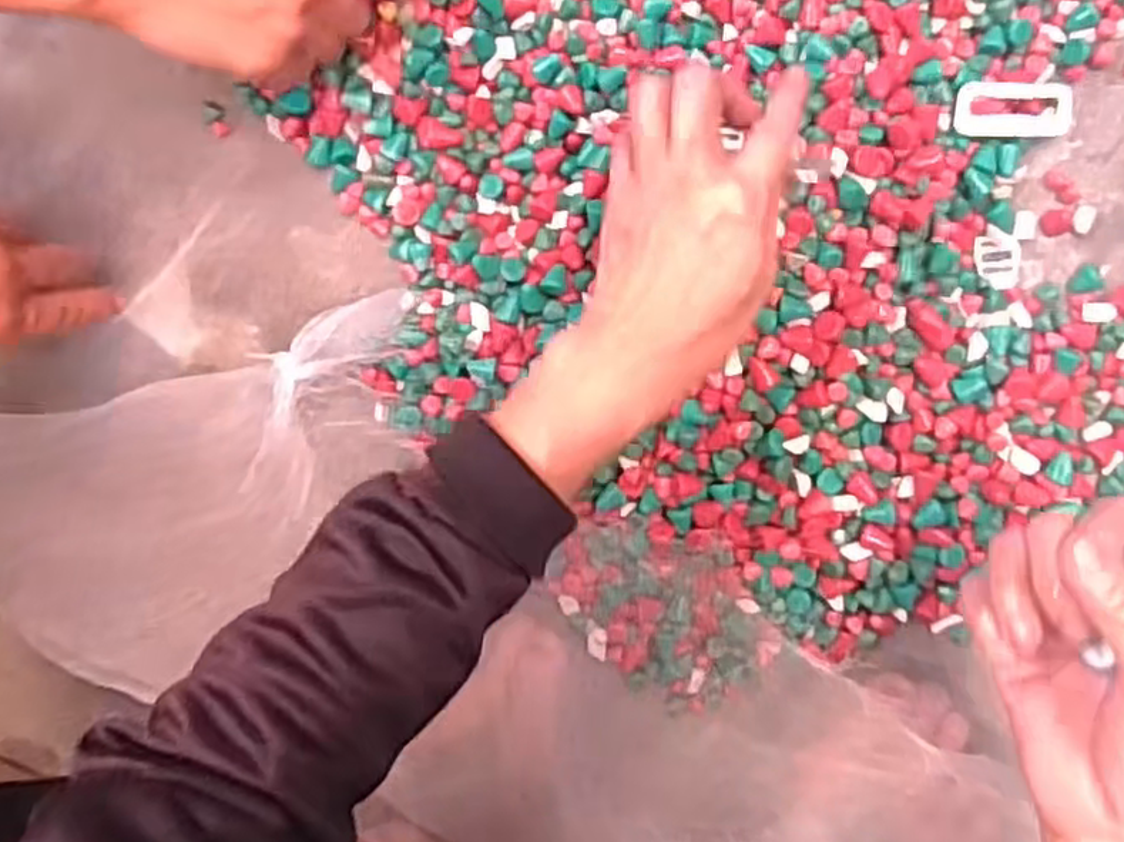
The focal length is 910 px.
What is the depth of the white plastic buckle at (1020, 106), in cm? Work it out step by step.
Endpoints: (953, 110), (1073, 110)
Physical size: about 6.1 cm
Size in the image = 1073 - 953 = 120 px
Depth = focal length * physical size / size in the image = 910 * 6.1 / 120 = 46.3 cm
